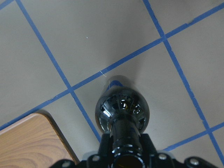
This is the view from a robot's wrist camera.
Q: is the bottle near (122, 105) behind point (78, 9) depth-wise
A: Nope.
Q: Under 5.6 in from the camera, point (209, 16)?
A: Nope.
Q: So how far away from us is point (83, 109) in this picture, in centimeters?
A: 39 cm.
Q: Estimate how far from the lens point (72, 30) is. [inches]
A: 14 in.
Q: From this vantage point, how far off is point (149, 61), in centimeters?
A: 36 cm.
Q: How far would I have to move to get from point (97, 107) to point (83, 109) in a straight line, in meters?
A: 0.18 m.
